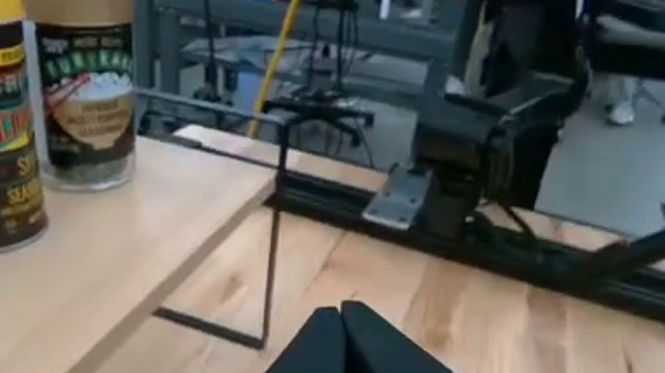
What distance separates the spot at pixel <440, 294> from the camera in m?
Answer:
0.534 m
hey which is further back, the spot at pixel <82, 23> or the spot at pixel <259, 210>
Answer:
the spot at pixel <259, 210>
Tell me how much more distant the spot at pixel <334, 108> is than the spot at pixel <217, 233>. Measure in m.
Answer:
2.816 m
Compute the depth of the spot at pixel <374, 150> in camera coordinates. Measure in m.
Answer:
2.893 m
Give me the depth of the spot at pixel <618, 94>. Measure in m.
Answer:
3.939 m
